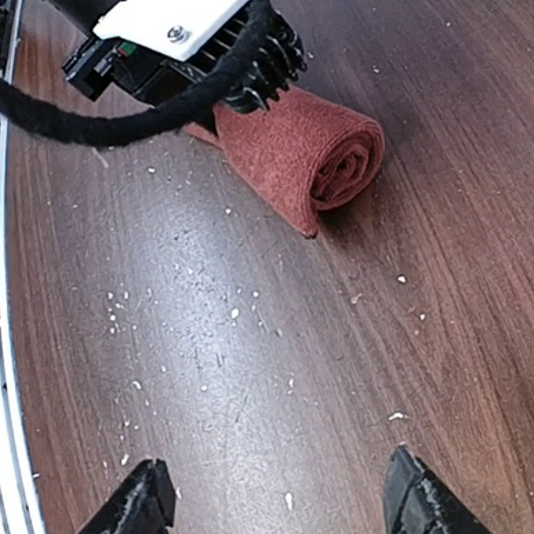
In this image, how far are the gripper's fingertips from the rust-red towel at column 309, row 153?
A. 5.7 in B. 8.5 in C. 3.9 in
A
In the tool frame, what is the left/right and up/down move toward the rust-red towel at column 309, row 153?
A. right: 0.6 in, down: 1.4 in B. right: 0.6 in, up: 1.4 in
B
